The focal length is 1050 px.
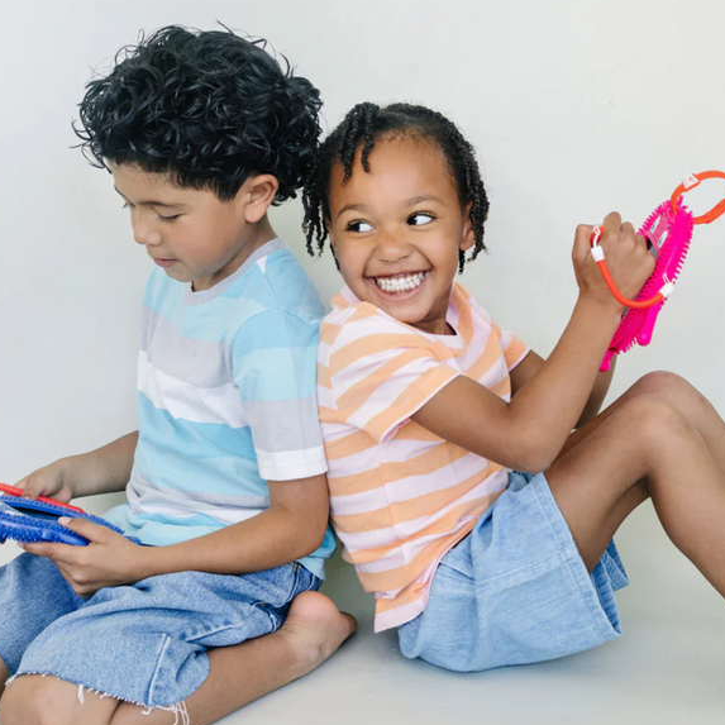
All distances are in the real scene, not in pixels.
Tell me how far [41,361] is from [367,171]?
2.17 ft

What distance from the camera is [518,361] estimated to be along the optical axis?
1.35m

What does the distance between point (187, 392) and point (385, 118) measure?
1.29 feet

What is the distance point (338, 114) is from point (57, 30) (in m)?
0.42

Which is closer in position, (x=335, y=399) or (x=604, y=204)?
(x=335, y=399)

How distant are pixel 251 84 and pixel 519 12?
54cm

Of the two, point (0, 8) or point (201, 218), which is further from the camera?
point (0, 8)

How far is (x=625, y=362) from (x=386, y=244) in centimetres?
59

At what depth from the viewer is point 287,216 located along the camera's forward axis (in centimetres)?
155

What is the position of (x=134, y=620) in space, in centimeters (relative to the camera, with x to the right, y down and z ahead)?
(-23, 27, 108)

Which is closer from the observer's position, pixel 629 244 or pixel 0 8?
pixel 629 244

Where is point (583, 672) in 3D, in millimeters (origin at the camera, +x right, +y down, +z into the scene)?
(252, 353, 1213)

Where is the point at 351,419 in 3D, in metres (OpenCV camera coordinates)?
(-0.01, 0.06, 1.13)

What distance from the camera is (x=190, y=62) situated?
1.16 m

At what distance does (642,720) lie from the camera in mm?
1088

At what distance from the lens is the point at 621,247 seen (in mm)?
1112

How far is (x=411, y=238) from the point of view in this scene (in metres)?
1.17

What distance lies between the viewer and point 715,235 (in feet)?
5.14

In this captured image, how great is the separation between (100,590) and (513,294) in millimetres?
769

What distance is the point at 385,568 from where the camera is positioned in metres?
1.19

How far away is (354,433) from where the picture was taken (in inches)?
45.8
